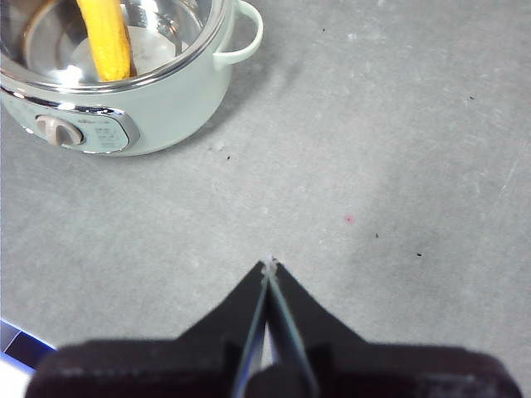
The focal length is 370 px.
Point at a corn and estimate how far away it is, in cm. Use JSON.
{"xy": [106, 42], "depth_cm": 35.5}
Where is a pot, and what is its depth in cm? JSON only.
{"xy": [158, 109], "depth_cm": 34.6}
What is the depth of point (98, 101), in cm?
31.2
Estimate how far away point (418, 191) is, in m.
0.461
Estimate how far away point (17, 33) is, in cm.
39.5
